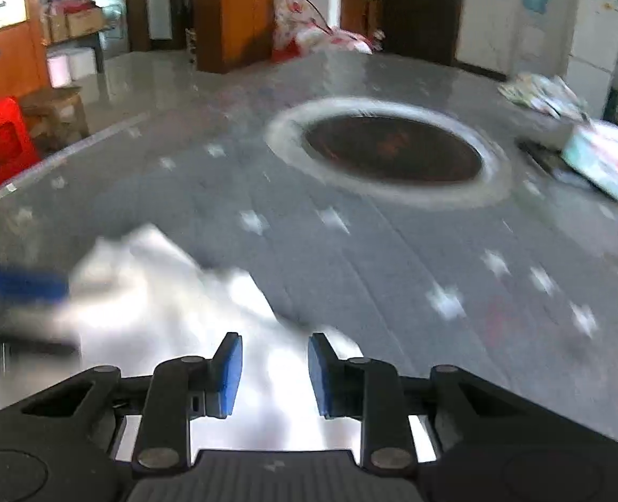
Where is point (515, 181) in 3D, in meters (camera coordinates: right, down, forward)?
(0.253, -0.082, 0.430)

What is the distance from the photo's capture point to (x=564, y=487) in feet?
0.14

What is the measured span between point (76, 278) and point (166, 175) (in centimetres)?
17.8

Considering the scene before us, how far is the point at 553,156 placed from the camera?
1.619ft

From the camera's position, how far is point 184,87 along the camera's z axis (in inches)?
112.42

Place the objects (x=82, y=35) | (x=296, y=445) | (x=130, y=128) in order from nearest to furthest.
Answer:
(x=296, y=445)
(x=130, y=128)
(x=82, y=35)

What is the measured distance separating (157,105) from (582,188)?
2706mm

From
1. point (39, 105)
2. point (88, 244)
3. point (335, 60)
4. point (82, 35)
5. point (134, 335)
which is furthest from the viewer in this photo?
point (82, 35)

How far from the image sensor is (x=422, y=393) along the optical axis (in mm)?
88

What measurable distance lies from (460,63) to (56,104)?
3.88m

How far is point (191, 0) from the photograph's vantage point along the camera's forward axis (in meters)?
2.96

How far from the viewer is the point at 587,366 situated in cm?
22.4

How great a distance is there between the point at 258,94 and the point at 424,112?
273 millimetres

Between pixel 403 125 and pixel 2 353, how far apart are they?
0.54m

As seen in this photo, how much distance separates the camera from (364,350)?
23.4 centimetres

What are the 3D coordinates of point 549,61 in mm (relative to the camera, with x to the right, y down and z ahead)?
(2492, -1892, 3151)

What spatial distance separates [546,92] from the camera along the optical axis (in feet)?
2.41

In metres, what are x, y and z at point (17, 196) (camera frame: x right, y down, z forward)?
(-0.318, -0.060, 0.348)

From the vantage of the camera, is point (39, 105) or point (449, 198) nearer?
point (449, 198)

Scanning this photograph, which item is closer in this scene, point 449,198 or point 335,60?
point 449,198

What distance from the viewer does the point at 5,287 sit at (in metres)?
0.16

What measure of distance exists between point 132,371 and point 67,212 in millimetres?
215

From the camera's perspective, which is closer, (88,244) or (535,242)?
(88,244)
